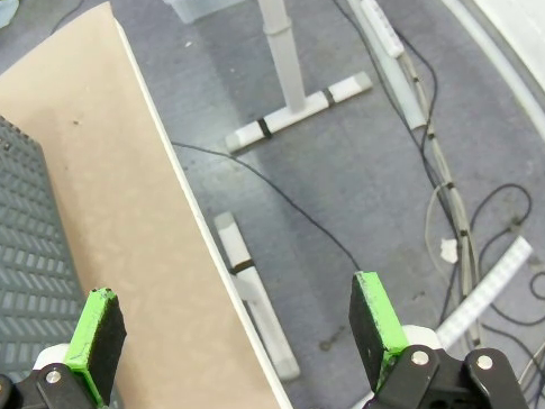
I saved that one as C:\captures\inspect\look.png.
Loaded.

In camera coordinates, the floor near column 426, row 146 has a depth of 46.5 inches.
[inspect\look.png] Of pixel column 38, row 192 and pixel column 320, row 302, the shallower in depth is pixel column 38, row 192.
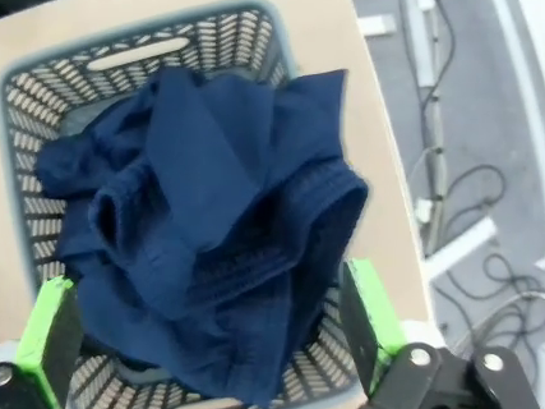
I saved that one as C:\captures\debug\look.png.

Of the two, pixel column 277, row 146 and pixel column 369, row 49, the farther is pixel column 369, row 49.
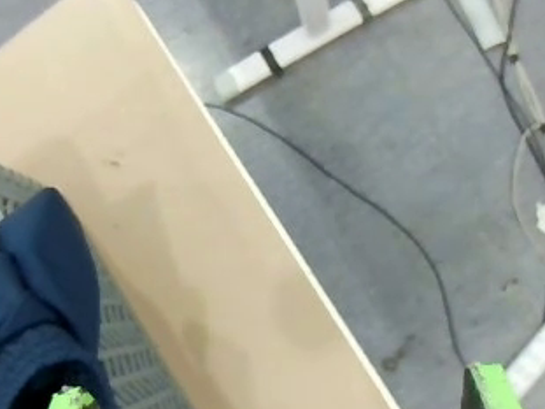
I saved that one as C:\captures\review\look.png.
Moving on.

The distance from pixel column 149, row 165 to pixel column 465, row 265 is 37.2 inches.
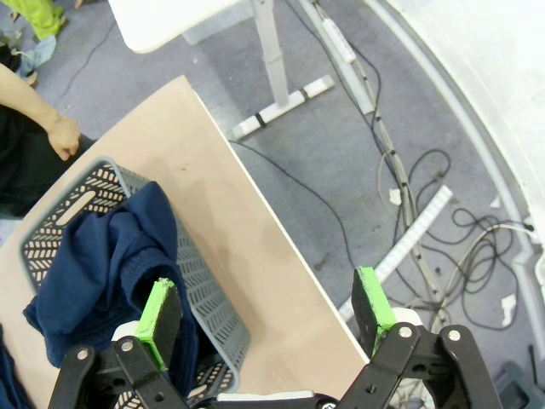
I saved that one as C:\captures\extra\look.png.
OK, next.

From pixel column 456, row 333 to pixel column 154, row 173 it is 17.3 inches.
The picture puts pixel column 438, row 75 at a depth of 48.2 inches.
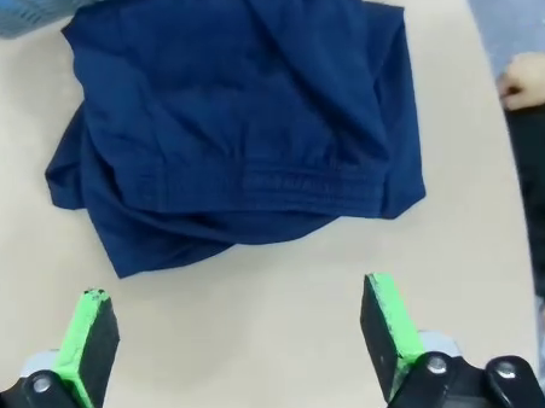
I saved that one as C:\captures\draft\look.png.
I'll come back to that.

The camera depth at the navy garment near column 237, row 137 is 11.3 inches.
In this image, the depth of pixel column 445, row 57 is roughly 13.7 inches.
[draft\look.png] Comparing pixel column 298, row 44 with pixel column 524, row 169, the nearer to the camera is pixel column 298, row 44.
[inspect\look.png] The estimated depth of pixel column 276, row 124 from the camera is 49.2 inches.
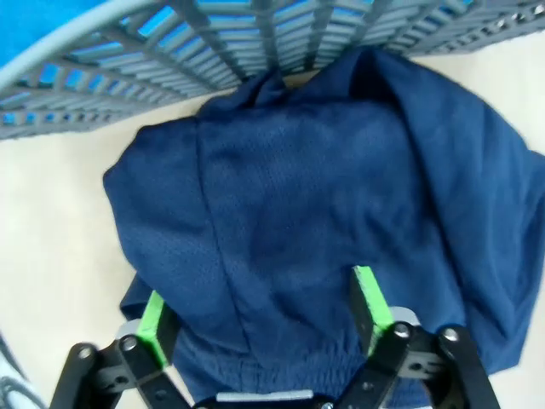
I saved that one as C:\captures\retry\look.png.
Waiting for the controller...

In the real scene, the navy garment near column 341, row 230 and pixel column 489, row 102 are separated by 5.4 inches, point to point.
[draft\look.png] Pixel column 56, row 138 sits 12.1 inches from the camera.
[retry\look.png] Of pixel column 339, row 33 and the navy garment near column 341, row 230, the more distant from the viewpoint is the navy garment near column 341, row 230.
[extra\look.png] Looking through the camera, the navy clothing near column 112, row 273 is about 10.2 inches away.
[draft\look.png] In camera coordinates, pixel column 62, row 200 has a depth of 12.0 inches.
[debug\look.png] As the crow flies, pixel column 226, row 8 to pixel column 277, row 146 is 4.7 inches.
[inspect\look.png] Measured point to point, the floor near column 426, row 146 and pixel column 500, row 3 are 21.9 inches apart.
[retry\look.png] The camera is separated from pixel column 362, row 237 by 5.1 inches.
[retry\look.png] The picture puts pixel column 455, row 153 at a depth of 4.6 inches.
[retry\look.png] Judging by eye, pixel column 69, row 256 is 7.7 inches from the camera.
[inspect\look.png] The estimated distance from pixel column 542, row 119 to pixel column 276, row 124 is 34.8 inches.
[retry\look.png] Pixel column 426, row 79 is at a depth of 4.4 inches.
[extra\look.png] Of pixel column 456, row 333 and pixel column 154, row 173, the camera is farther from pixel column 154, row 173.
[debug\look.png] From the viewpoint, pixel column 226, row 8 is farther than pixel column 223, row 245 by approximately 1.8 inches.
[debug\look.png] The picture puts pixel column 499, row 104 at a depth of 55.8 inches.
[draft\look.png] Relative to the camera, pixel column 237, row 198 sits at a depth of 11.2 inches.
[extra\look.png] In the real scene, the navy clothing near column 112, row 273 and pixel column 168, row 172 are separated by 8.4 inches, point to point.
